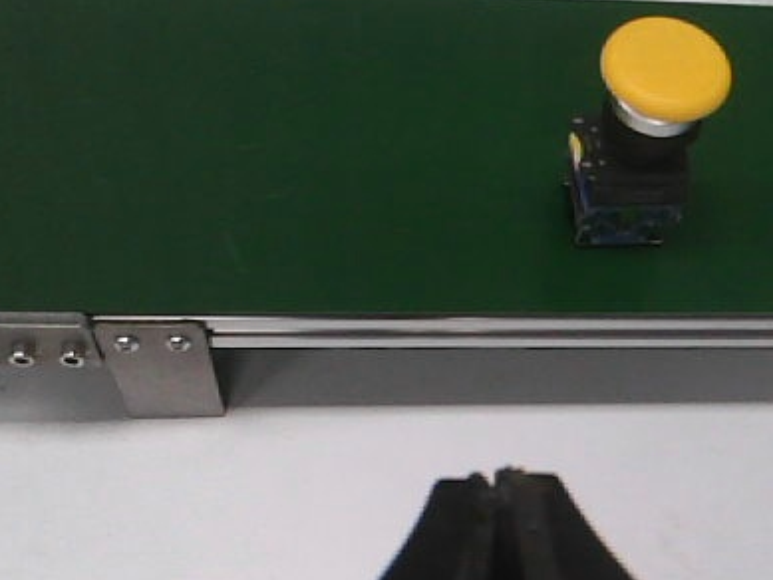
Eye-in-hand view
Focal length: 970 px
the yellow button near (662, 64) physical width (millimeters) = 39
